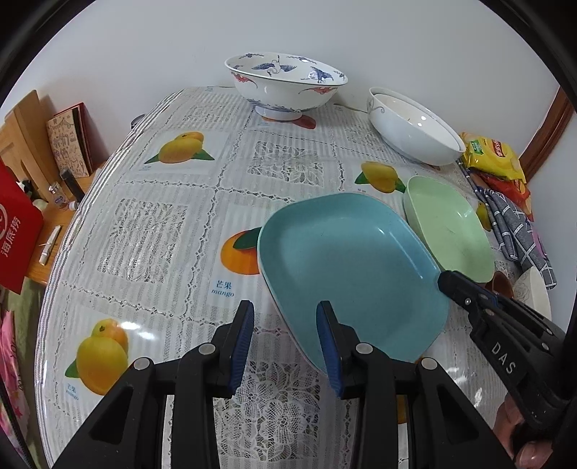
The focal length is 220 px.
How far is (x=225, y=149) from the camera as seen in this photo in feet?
0.77

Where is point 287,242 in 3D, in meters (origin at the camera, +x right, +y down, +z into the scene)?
(0.002, -0.006, 0.168)

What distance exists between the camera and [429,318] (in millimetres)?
143

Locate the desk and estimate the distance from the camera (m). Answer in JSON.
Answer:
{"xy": [152, 231], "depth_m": 0.171}

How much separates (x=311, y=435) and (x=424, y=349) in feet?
0.33

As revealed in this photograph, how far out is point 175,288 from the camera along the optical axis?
0.499 feet

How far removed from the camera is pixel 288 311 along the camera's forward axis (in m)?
0.14

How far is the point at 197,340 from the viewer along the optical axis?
5.41 inches

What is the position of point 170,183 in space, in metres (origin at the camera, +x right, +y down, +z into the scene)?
(-0.117, -0.069, 0.198)

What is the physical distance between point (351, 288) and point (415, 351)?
71 mm

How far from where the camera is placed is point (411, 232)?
17.5cm

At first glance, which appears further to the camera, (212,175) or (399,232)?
(212,175)

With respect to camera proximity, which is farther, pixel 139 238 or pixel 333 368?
pixel 139 238

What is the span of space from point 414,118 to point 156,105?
494mm

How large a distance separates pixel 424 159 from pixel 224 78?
0.39 meters

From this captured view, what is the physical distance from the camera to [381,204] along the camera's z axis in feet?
0.61

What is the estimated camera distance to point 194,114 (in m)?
0.27

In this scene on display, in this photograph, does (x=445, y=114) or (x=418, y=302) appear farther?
(x=445, y=114)
